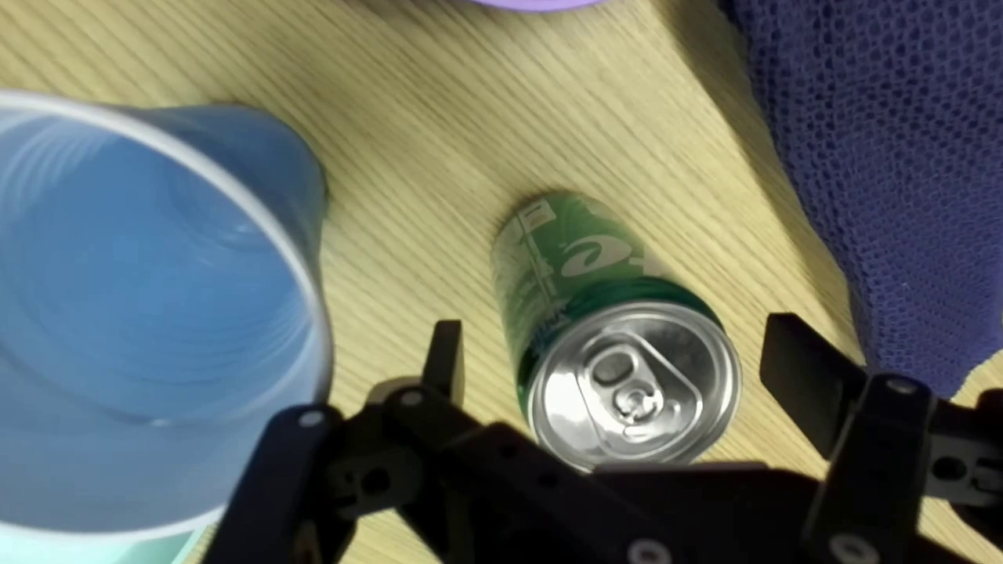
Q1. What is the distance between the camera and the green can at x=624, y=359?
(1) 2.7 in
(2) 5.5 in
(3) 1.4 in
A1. 2

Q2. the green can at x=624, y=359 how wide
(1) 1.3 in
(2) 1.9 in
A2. 2

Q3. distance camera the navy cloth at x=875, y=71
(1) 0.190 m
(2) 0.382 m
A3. 1

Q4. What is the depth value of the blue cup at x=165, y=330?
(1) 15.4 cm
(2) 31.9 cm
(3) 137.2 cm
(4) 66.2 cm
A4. 1

